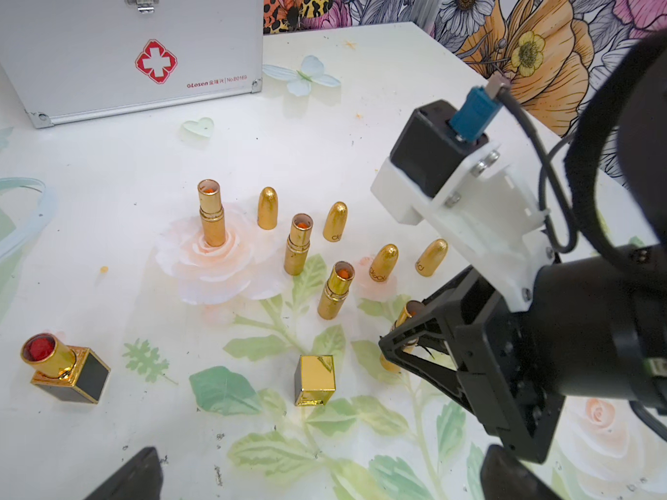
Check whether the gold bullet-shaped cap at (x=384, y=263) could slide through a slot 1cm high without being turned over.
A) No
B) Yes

A

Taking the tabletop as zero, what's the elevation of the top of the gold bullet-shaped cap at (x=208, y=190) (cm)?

6cm

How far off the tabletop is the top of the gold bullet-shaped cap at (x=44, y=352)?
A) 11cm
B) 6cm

B

